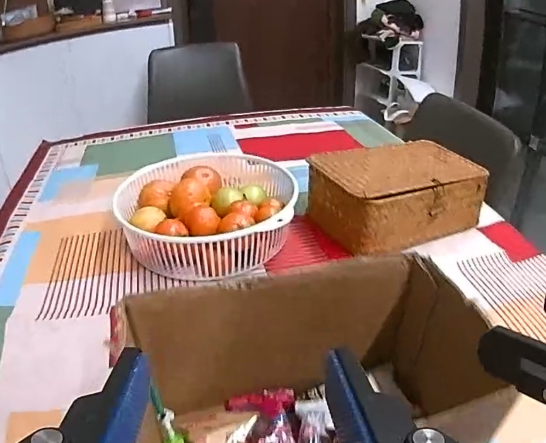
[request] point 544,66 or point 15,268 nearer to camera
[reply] Point 15,268
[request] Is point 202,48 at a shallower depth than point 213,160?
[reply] Nope
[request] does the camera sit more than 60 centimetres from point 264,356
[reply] Nope
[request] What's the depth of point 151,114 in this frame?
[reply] ~154 centimetres
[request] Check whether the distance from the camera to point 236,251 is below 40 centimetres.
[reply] Nope
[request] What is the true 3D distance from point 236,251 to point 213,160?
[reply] ~24 centimetres
